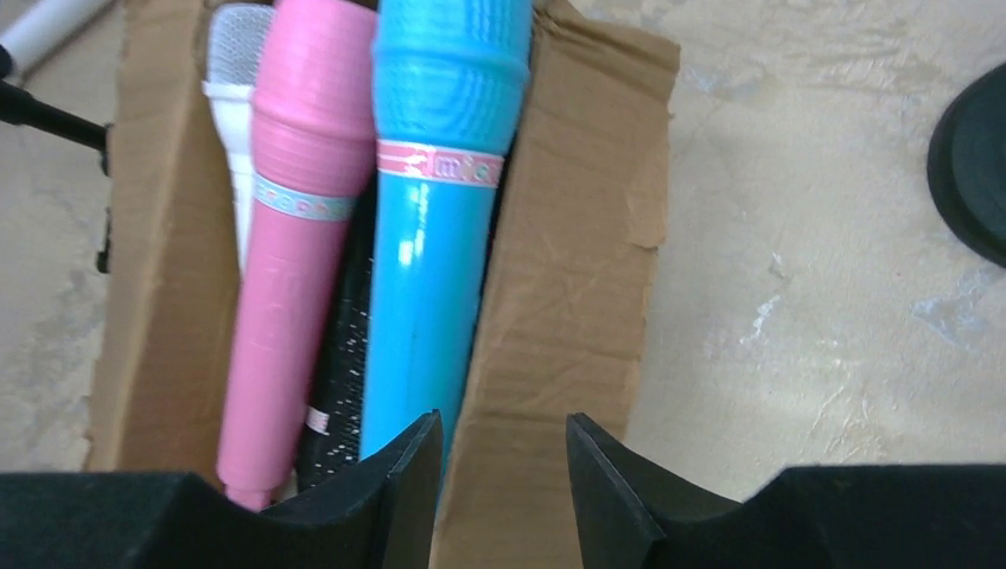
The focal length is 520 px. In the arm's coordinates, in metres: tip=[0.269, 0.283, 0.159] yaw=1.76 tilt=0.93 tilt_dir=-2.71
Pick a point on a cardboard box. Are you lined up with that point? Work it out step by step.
Cardboard box: pixel (556, 356)
Going straight down, the gripper lands at: (525, 411)
Offset right in the picture ≈ 0.009 m
Offset up in the picture ≈ 0.018 m
Picture right, in the arm's axes = (cos(yaw), sin(yaw)) = (cos(1.76), sin(1.76)) = (-0.188, 0.982)
Picture up, in the arm's axes = (-sin(yaw), cos(yaw)) = (-0.982, -0.188)
Move = offset right × picture right + offset up × picture up = 0.009 × (-0.188, 0.982) + 0.018 × (-0.982, -0.188) = (-0.019, 0.005) m
Target = tip + move = (0.269, 0.283) + (-0.019, 0.005) = (0.250, 0.288) m
Length of the move = √((-0.019)² + 0.005²) = 0.01965 m
Lined up (within 0.02 m)? 0.01965 < 0.02, so yes
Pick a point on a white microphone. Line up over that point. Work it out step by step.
White microphone: pixel (239, 24)
Going straight down, the gripper lands at: (525, 411)
Offset right in the picture ≈ -0.104 m
Offset up in the picture ≈ 0.144 m
Picture right, in the arm's axes = (cos(yaw), sin(yaw)) = (cos(1.76), sin(1.76)) = (-0.188, 0.982)
Picture up, in the arm's axes = (-sin(yaw), cos(yaw)) = (-0.982, -0.188)
Move = offset right × picture right + offset up × picture up = -0.104 × (-0.188, 0.982) + 0.144 × (-0.982, -0.188) = (-0.122, -0.129) m
Target = tip + move = (0.269, 0.283) + (-0.122, -0.129) = (0.147, 0.154) m
Length of the move = √((-0.122)² + (-0.129)²) = 0.178 m
Lined up to begin with (within 0.02 m)? 0.178 ≥ 0.02, so no
